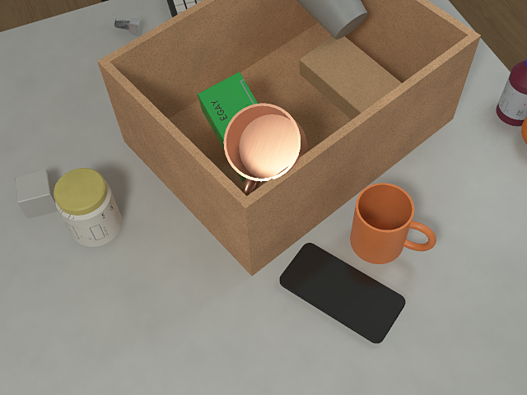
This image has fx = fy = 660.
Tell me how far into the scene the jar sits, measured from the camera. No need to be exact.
82 centimetres
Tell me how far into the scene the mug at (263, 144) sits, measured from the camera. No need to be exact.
82 centimetres
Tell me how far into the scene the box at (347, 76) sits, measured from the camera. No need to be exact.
93 centimetres
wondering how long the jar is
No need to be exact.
11 centimetres
